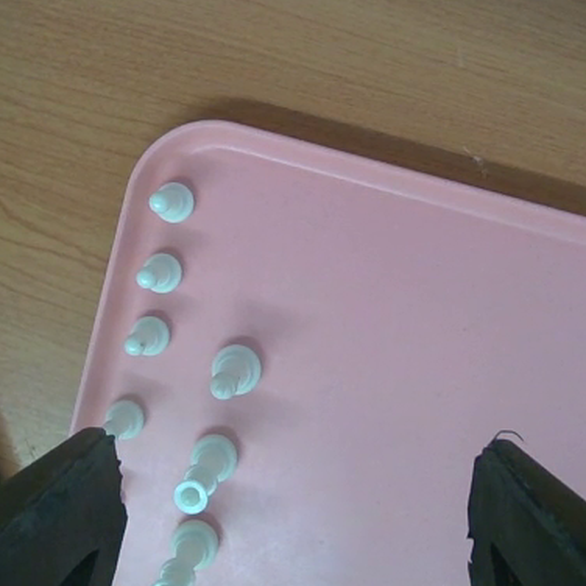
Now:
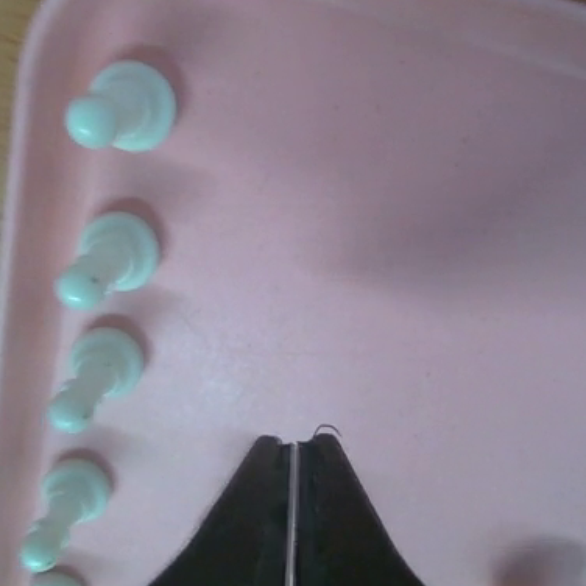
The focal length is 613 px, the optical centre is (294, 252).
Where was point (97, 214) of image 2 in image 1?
[152, 253]
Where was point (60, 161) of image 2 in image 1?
[138, 227]
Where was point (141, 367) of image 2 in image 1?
[168, 337]
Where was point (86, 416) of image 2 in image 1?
[142, 345]
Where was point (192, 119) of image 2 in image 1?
[201, 207]
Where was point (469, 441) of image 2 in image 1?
[343, 379]
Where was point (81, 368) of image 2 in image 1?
[139, 331]
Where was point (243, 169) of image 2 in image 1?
[224, 231]
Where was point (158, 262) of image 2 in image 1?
[181, 278]
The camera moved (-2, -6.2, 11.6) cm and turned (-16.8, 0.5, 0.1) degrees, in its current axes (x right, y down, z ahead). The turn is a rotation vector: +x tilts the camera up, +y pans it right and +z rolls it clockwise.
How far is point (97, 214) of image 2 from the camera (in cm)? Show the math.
Match in image 1: (152, 253)
Lens distortion: small
Without the rotation = (152, 253) rotated by (16.8, -0.5, -0.1) degrees = (140, 68)
Shift in y = 68 − 214 = -146 px
Pixels from centre = 68 − 252 = -184 px
Depth = (focal length × move down − pixels from centre × move ahead) ÷ shift = (613 × (-6.2) − (-184) × 11.6) ÷ (-146) = (-3800.6 − (-2134.4)) ÷ (-146) = -1666.2 ÷ (-146) = 11.4 cm
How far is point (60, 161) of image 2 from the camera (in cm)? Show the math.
Match in image 1: (138, 227)
Lens distortion: small
Without the rotation = (138, 227) rotated by (16.8, -0.5, -0.1) degrees = (123, 39)
Shift in y = 39 − 161 = -122 px
Pixels from centre = 39 − 252 = -213 px
Depth = (focal length × move down − pixels from centre × move ahead) ÷ shift = (613 × (-6.2) − (-213) × 11.6) ÷ (-122) = (-3800.6 − (-2470.8)) ÷ (-122) = -1329.8 ÷ (-122) = 10.9 cm
